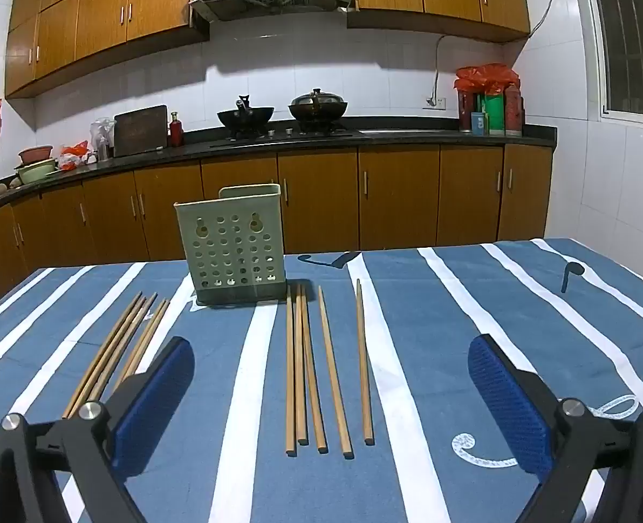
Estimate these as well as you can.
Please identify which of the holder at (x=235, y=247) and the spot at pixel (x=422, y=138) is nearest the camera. the holder at (x=235, y=247)
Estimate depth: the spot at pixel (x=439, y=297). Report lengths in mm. 431 millimetres
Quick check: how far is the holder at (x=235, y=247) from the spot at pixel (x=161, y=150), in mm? 1769 millimetres
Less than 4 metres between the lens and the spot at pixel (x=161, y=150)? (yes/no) yes
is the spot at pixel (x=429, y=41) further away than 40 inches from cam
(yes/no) yes
